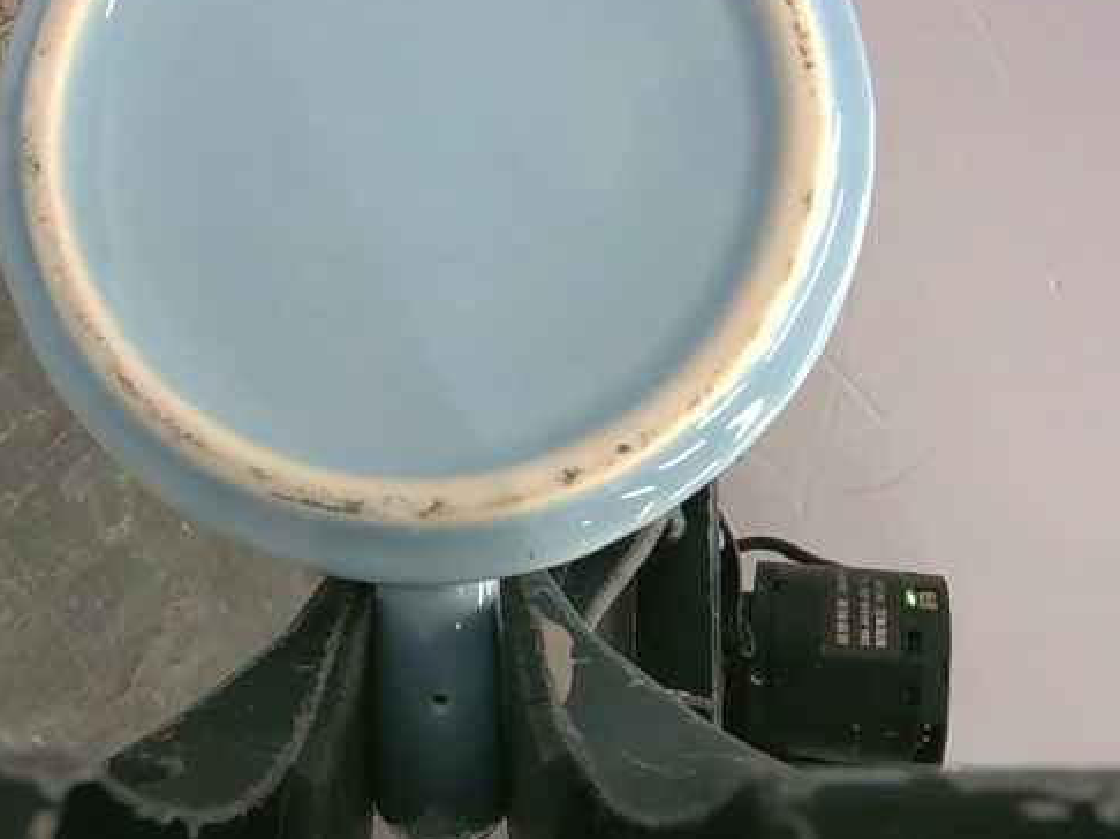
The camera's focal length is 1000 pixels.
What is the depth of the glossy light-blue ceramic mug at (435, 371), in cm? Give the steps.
Actual size ≈ 8.0 cm
Edges: (47, 371), (807, 371)
Size in pixels = 807 - 47 = 760 px
Distance = focal length · actual size / size in pixels = 1000 · 8.0 / 760 = 10.5 cm
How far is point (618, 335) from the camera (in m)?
0.10
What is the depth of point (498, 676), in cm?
11.6
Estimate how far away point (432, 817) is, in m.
0.12
